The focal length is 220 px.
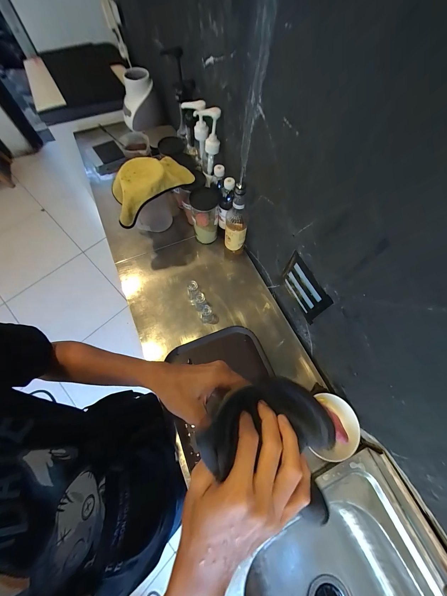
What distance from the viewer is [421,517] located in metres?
0.48

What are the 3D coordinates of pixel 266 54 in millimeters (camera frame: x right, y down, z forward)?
(74, -425, 391)

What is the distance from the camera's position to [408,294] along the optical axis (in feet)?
1.07

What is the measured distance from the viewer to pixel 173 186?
0.71m

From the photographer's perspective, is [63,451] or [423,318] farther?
[423,318]

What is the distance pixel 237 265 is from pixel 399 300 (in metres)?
0.54

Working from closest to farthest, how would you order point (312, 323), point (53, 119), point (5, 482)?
point (5, 482) < point (312, 323) < point (53, 119)

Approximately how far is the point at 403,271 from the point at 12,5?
2166 mm

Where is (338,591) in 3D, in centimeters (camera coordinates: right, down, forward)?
(29.3, 74.4, 56.9)

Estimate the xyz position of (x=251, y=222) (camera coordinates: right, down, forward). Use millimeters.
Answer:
(87, -232, 689)

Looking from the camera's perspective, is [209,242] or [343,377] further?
[209,242]

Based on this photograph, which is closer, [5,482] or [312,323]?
[5,482]

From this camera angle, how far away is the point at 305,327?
0.66m

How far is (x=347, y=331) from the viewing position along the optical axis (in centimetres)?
48.7

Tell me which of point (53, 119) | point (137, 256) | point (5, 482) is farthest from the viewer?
point (53, 119)

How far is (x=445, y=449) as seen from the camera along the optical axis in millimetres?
371

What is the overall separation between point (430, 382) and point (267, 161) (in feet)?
1.75

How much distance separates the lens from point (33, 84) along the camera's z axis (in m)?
1.25

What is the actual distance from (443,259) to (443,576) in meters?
0.70

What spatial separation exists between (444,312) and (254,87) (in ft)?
1.72

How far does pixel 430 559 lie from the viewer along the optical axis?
0.50 m

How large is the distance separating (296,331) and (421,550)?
55.5 cm

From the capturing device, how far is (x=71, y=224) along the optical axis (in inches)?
74.90
